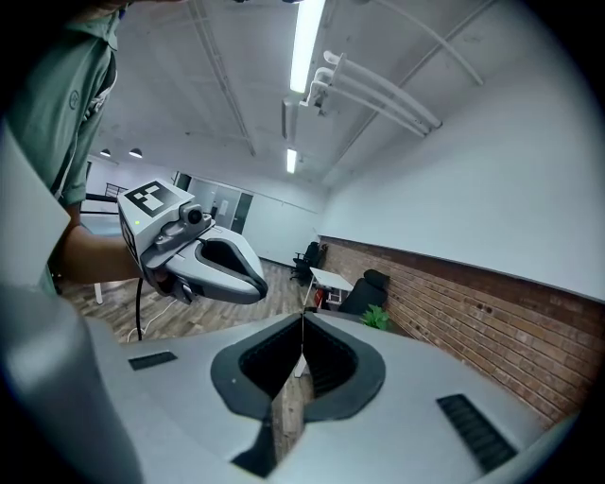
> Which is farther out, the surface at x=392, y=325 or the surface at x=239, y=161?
surface at x=239, y=161
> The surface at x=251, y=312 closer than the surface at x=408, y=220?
No
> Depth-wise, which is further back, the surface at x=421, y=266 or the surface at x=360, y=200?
surface at x=360, y=200
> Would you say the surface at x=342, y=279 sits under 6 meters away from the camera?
Yes
